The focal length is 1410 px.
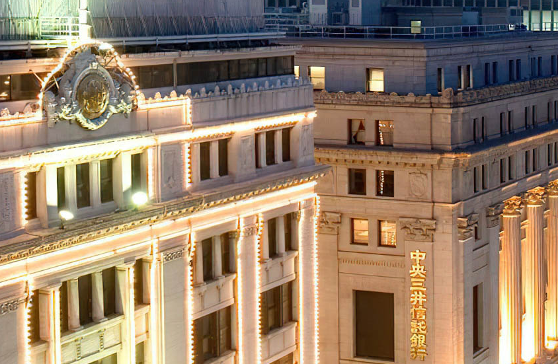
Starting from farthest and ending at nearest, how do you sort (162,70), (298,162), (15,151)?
1. (298,162)
2. (162,70)
3. (15,151)

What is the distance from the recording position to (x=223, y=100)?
66.7 meters

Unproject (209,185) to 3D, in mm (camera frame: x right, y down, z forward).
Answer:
(-3254, 152, 66237)

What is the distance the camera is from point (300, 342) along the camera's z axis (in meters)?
74.4

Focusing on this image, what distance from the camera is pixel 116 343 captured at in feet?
194

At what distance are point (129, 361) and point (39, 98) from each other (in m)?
12.6

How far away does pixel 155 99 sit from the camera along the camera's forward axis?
6140 centimetres

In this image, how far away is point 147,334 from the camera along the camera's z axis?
201 feet

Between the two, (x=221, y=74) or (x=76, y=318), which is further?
(x=221, y=74)

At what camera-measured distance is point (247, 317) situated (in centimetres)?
6892

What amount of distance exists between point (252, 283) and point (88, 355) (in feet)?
44.9

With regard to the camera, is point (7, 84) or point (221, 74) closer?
point (7, 84)

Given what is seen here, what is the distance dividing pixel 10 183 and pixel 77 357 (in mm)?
8180

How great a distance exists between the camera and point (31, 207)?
5400 centimetres

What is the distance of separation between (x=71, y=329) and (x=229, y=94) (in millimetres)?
15936

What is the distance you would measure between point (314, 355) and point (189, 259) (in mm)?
14498

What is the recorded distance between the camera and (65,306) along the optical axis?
5616cm

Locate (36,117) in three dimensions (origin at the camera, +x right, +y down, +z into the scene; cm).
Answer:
(-925, -244, 5347)

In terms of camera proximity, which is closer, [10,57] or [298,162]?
[10,57]

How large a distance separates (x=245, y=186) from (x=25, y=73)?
1668 cm

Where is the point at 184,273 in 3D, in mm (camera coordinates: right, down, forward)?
(-4218, 4074, 63133)

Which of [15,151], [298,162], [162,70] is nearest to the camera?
[15,151]

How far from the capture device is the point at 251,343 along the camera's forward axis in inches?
2723
